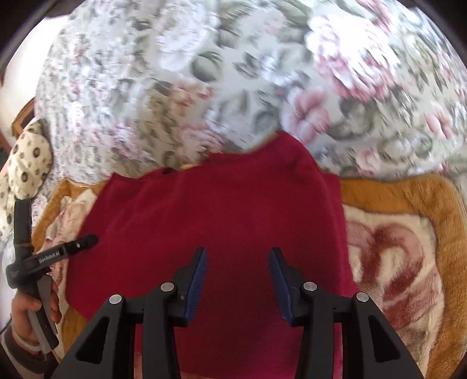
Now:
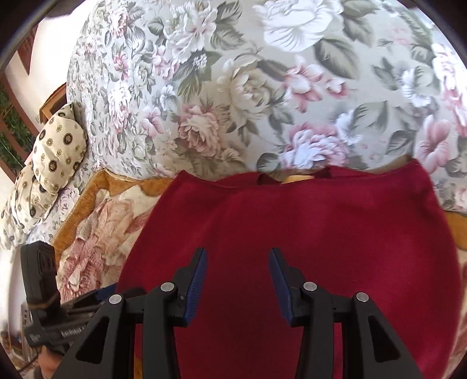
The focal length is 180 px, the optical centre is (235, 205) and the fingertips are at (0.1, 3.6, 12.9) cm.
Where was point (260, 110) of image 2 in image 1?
[157, 120]
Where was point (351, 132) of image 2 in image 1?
[219, 123]
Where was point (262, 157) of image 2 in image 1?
[165, 155]
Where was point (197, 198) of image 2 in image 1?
[122, 191]
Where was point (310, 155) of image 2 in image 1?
[195, 148]
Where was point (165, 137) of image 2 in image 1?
[105, 147]
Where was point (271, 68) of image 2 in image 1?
[162, 87]
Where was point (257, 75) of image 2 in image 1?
[154, 94]
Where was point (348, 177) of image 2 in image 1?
[228, 160]
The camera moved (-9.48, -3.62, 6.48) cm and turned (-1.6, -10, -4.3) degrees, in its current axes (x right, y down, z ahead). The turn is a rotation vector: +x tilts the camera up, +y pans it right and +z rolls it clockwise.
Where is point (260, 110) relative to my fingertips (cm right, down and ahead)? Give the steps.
In image 1: (157, 120)
Lens distortion: too large to triangulate
Depth by eye ≈ 18.1 cm
Right of the camera ≈ 2.8 cm
Down from the camera ≈ -10.7 cm
From the fingertips = (right, down, depth) - fingertips = (2.8, -10.7, 18.1) - (0.1, 3.6, 12.9) = (2.7, -14.3, 5.2) cm
If I closed now, would that point be between the fingertips? no
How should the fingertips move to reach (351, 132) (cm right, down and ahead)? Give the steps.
In image 1: (219, 123)
Lens distortion: too large to triangulate
Depth by eye ≈ 14.6 cm
Right of the camera ≈ 12.1 cm
Down from the camera ≈ -7.6 cm
From the fingertips = (right, down, depth) - fingertips = (12.1, -7.6, 14.6) - (0.1, 3.6, 12.9) = (12.0, -11.2, 1.7) cm
If I closed now, would that point be between the fingertips? no
